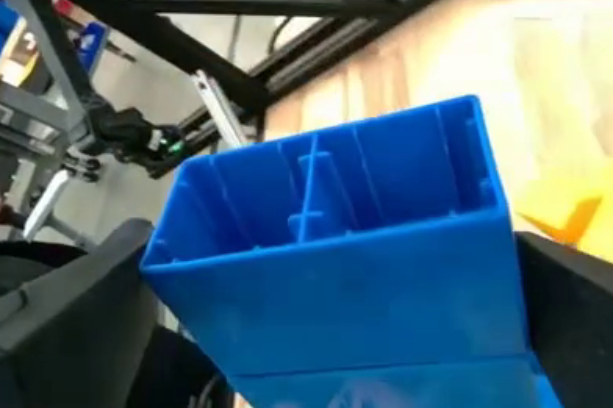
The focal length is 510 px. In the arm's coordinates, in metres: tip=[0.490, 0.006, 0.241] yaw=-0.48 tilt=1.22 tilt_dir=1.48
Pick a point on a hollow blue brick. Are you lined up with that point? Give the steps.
Hollow blue brick: at (336, 247)
Spot straight below the gripper: (339, 249)
Gap right in the picture ≈ 0.015 m
Gap up in the picture ≈ -0.014 m
Picture right, in the arm's axes = (cos(yaw), sin(yaw)) = (cos(-0.48), sin(-0.48)) = (0.887, -0.462)
Picture up, in the arm's axes = (-sin(yaw), cos(yaw)) = (0.462, 0.887)
Move = gap right × picture right + gap up × picture up = 0.015 × (0.887, -0.462) + (-0.014) × (0.462, 0.887) = (0.007, -0.019) m
Goal = tip + move = (0.490, 0.006) + (0.007, -0.019) = (0.497, -0.013) m
Length of the move = √(0.007² + (-0.019)²) = 0.02025 m
Lined up (within 0.02 m)? 0.02025 ≥ 0.02, so no
